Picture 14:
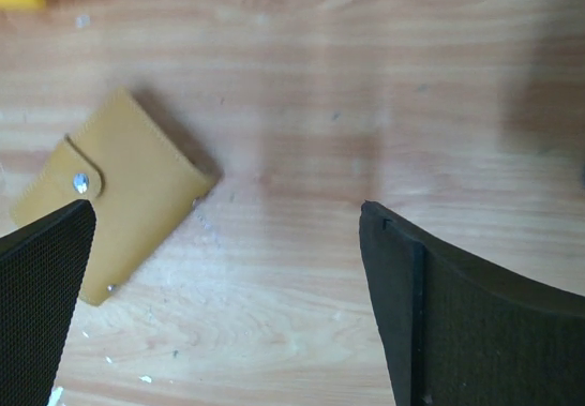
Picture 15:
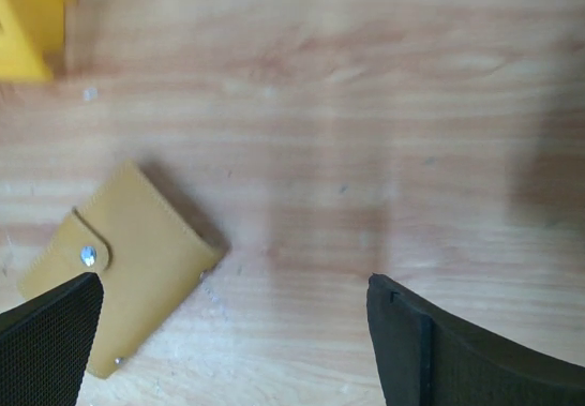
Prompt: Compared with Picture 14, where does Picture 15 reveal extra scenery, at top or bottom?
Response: top

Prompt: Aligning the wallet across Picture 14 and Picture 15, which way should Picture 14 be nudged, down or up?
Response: down

